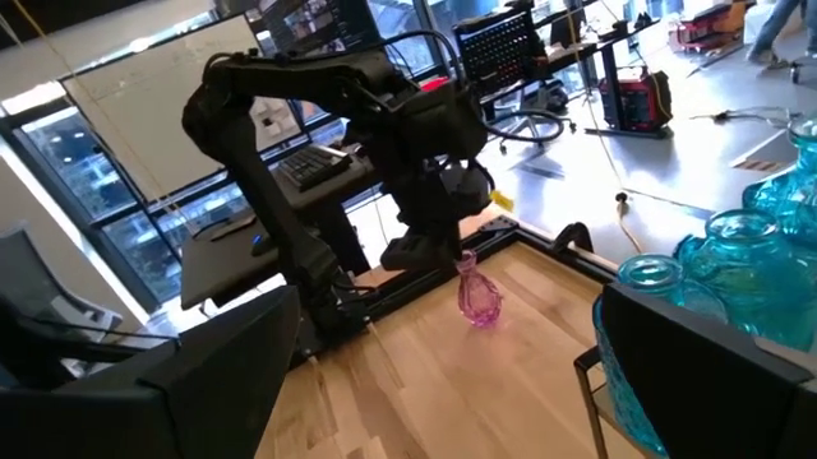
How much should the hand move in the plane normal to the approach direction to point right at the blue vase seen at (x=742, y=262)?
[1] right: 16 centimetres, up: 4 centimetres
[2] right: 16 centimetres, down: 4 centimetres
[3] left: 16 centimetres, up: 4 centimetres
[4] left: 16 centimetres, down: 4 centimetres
2
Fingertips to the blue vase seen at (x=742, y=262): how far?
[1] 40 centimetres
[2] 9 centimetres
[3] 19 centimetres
3
